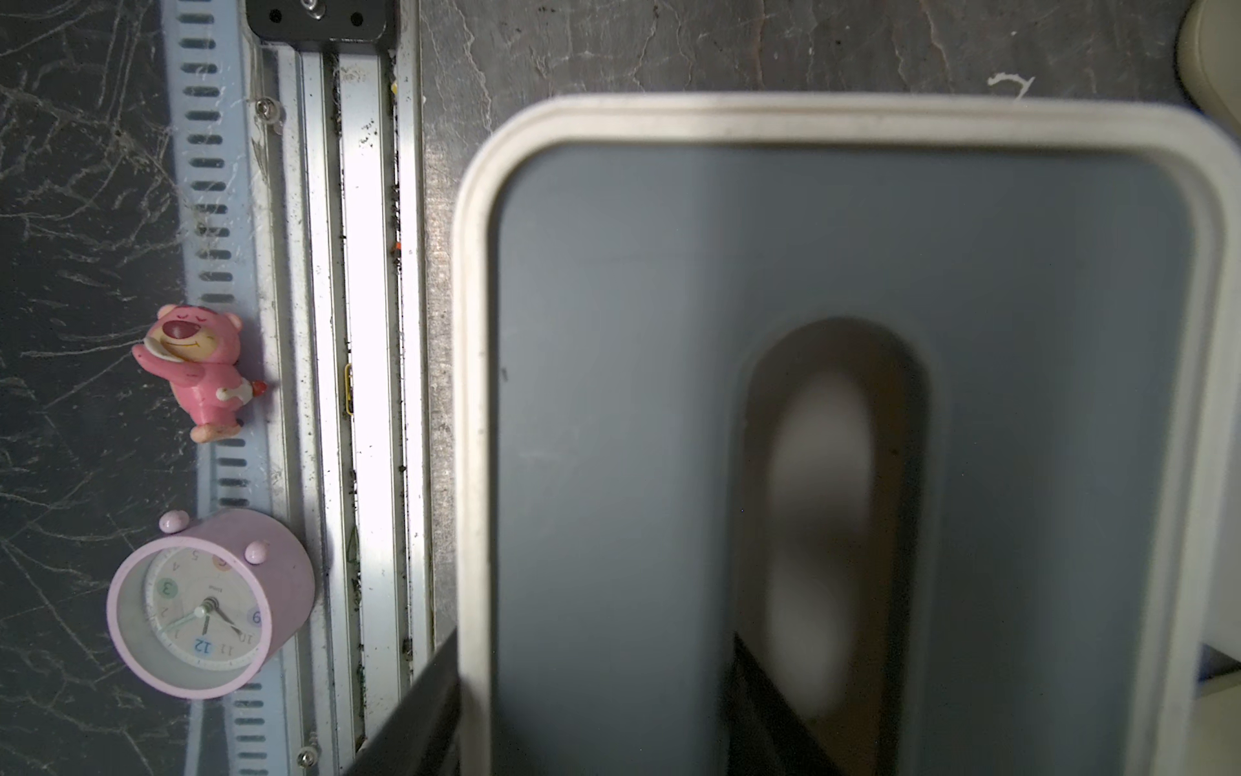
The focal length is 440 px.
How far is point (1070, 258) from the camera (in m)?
0.066
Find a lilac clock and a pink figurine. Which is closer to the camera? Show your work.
Lilac clock: at (213, 591), depth ~ 23.2 cm
Pink figurine: at (187, 351), depth ~ 21.0 cm
Comparison: 21.0 < 23.2
Answer: pink figurine
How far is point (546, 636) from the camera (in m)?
0.074
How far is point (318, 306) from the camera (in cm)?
24.1
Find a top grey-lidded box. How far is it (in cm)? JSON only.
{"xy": [1028, 233], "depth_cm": 6.6}
